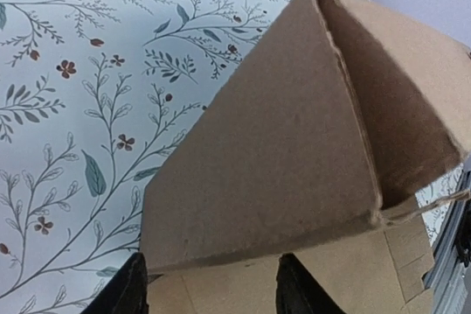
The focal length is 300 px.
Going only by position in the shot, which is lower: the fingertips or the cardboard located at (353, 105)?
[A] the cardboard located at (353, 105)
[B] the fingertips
B
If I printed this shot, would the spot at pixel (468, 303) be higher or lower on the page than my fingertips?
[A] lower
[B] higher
A
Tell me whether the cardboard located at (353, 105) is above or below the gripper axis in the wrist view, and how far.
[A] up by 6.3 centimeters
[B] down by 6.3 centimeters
A
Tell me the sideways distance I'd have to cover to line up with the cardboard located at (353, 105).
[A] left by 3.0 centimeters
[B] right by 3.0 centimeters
B
